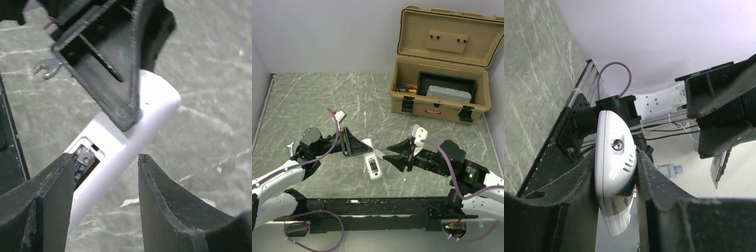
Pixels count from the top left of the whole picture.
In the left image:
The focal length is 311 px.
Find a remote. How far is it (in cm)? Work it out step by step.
Pixel: (143, 116)
Edge pixels: (85, 128), (128, 166)
Size in pixels = sqrt((128 - 85)**2 + (166 - 128)**2) = 57 px
Actual size ~ 4.2 cm
Distance from the camera = focal length * actual size / size in pixels = 311 * 4.2 / 57 = 22.9 cm
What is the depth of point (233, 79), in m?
0.546
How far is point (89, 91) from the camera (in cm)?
22.3
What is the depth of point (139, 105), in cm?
21.5
